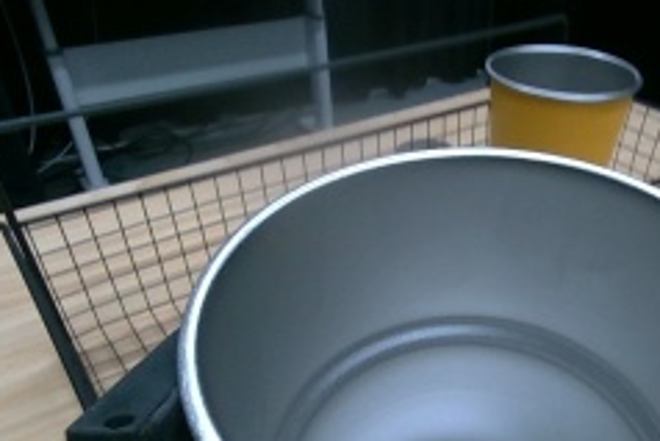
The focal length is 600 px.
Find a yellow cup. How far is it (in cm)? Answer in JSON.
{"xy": [533, 115], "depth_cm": 31.1}
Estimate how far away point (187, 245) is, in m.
0.395
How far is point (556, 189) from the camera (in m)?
0.091
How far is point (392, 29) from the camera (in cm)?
233.4
